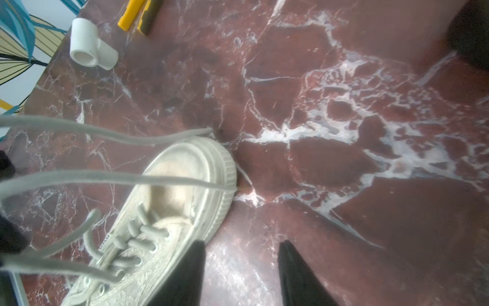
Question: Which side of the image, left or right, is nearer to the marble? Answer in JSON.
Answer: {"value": "right"}

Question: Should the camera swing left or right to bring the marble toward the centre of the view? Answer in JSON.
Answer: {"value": "right"}

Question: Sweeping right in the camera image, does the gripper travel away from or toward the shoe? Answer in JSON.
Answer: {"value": "away from"}

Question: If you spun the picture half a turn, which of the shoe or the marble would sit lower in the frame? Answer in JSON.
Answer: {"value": "the marble"}

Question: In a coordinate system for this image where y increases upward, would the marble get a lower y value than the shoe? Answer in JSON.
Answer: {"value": "no"}

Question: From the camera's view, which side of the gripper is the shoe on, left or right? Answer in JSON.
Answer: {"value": "left"}

